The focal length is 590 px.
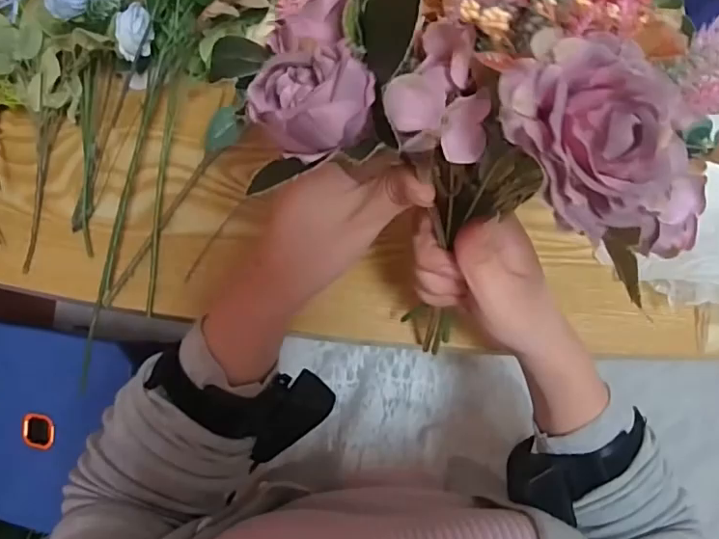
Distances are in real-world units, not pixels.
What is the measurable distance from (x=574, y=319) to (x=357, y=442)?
0.697 ft

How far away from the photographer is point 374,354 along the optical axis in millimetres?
611

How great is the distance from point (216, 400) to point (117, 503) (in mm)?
98

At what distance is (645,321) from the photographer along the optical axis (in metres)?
0.455

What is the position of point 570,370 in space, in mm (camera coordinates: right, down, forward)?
(129, 65, 348)

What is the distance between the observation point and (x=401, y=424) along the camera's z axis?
0.550 m

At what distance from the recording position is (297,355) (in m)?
0.596

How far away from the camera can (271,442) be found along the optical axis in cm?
37.0

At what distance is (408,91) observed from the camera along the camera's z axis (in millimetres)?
195

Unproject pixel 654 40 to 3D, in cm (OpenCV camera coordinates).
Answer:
(10.3, -7.8, 17.7)

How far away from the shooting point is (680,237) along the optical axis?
0.715 ft

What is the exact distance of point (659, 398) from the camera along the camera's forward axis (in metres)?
1.237

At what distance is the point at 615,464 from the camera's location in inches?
14.12

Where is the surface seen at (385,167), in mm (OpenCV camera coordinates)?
(12, -49, 282)
